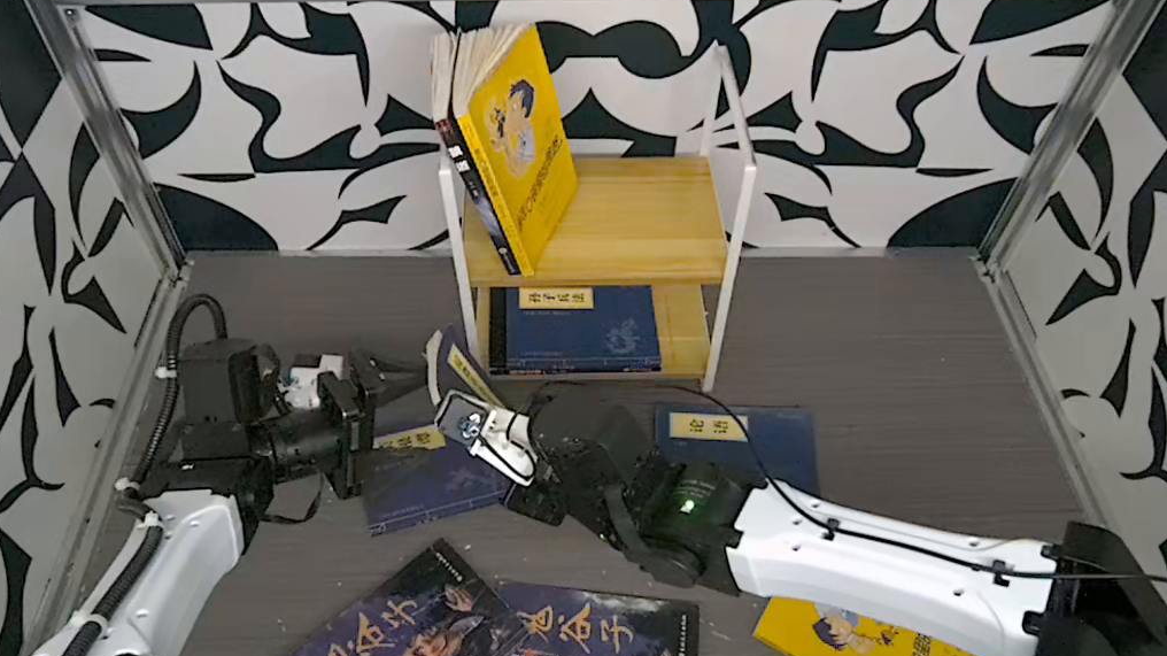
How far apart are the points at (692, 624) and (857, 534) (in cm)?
39.0
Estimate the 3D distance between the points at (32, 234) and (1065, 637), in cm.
102.2
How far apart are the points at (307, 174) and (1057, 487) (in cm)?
101.9
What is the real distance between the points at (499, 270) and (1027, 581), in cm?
59.1
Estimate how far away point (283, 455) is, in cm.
72.2
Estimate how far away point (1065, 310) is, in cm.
114.0
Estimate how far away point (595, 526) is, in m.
0.631
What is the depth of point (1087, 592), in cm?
49.6
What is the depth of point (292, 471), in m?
0.729
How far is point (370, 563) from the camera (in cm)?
95.1
